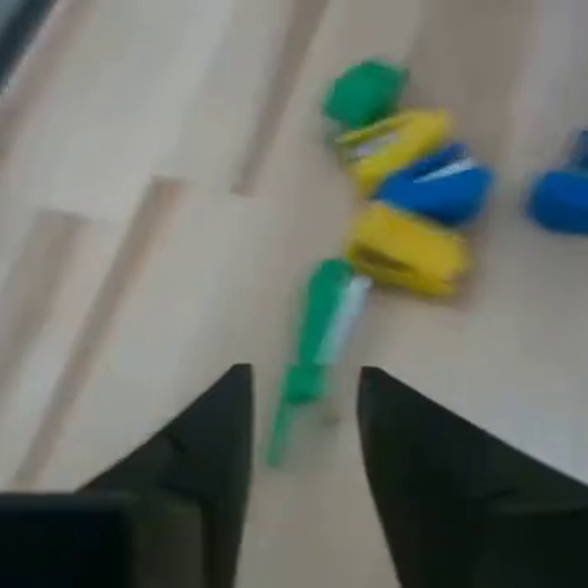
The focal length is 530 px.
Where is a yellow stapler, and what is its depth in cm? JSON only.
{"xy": [407, 252], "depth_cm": 17.6}
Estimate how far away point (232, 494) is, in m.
0.075
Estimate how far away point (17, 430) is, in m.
0.192
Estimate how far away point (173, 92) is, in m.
0.240
